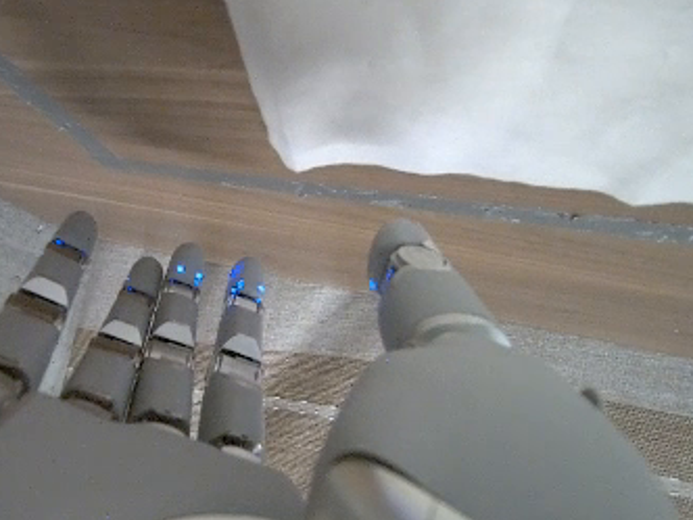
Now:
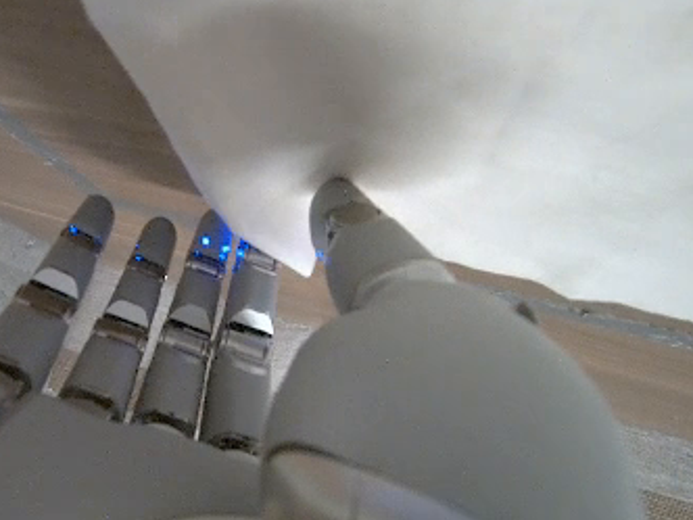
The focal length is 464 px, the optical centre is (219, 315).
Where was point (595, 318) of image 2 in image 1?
[586, 220]
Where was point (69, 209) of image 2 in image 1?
[77, 186]
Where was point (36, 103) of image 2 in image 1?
[53, 62]
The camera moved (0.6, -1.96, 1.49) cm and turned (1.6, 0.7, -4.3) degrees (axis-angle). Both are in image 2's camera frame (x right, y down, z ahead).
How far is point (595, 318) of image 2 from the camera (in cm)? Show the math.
Match in image 1: (586, 220)
Lens distortion: small, but non-square pixels can throw off triangulation
Depth by eye ≈ 18.1 cm
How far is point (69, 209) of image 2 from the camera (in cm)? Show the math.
Match in image 1: (77, 186)
Lens distortion: small, but non-square pixels can throw off triangulation
Depth by eye ≈ 31.5 cm
